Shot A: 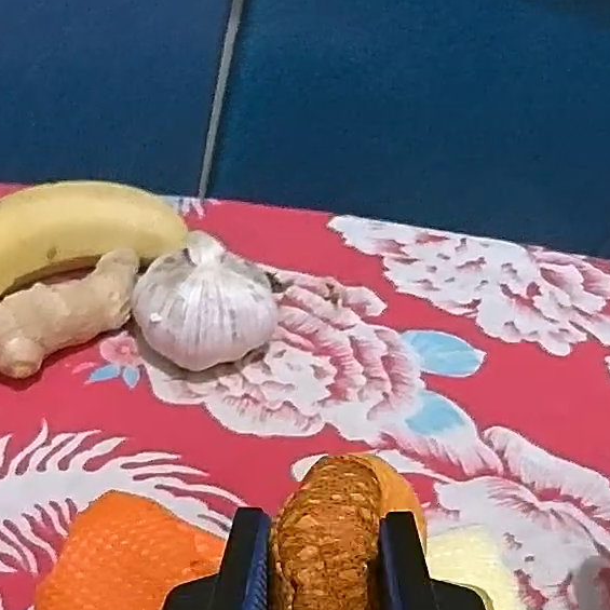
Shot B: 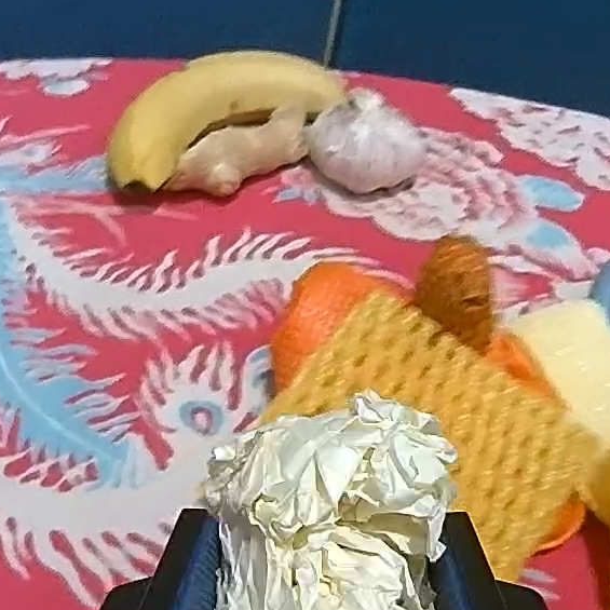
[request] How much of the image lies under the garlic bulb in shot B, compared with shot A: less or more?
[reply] More
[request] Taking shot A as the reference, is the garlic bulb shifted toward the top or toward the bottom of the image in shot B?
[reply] Toward the top
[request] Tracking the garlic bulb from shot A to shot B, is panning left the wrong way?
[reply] Yes
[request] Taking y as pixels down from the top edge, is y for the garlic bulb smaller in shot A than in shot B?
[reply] No
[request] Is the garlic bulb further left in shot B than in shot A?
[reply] No
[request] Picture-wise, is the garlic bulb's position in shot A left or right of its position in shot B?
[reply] Left
